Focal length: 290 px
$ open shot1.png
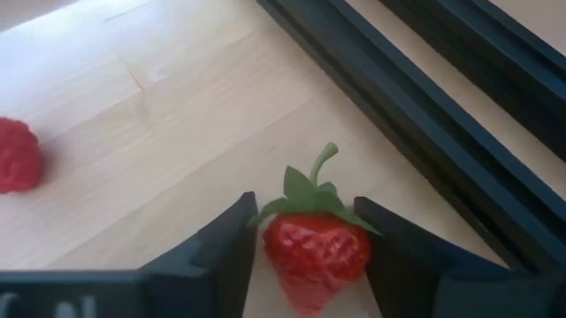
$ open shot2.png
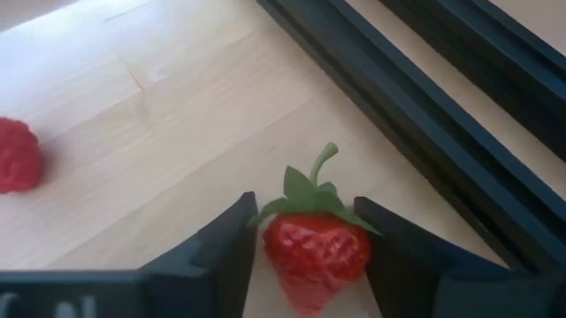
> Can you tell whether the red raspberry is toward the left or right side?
left
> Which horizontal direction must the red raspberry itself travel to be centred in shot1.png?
right
